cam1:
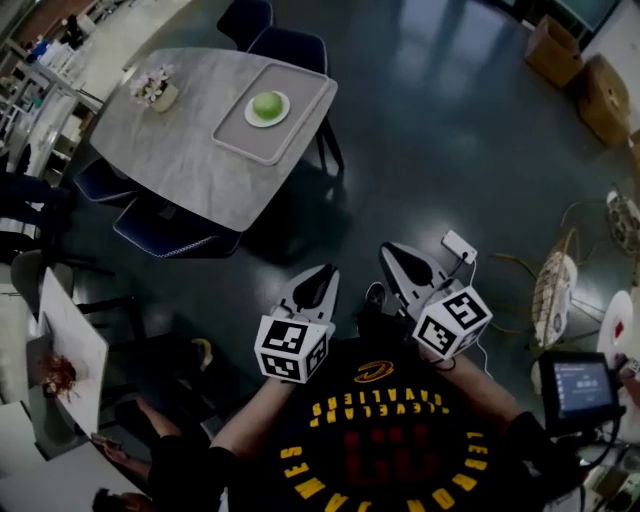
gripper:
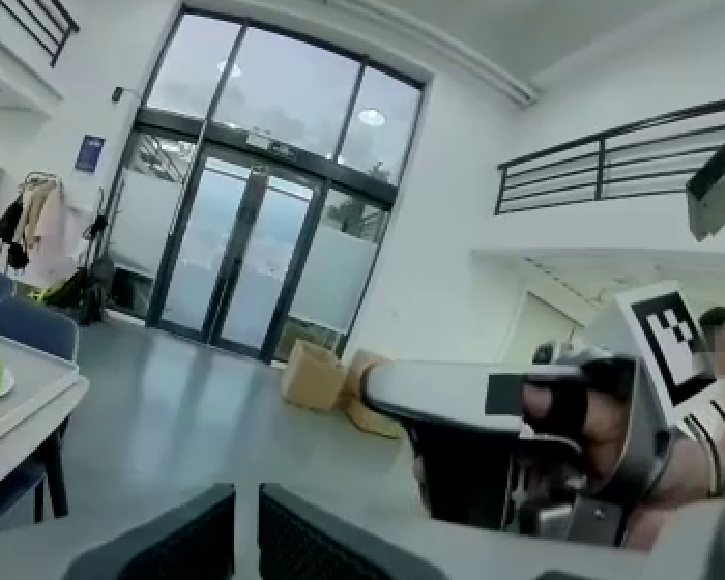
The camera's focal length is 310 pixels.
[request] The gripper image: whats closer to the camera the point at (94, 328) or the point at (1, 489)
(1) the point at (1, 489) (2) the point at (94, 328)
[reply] 1
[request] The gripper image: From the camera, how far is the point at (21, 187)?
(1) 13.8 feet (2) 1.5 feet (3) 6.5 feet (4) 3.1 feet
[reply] 3
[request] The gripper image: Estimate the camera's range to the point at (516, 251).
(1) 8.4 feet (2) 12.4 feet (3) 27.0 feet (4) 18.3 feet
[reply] 2
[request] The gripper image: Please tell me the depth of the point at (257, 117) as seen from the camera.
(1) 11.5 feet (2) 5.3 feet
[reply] 1
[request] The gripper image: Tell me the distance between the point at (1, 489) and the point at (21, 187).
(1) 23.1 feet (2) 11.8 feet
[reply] 2
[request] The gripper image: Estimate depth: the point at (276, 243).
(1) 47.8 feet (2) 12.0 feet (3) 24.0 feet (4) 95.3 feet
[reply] 2
